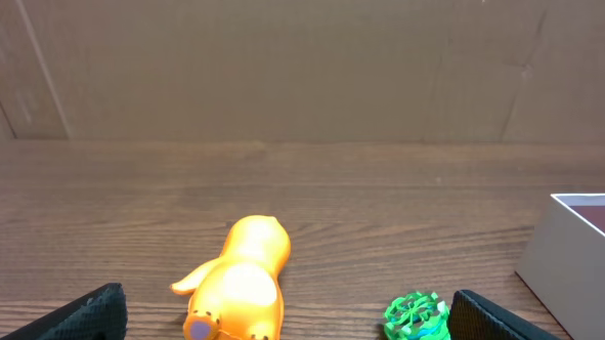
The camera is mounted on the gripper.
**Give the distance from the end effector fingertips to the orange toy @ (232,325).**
14.0 cm

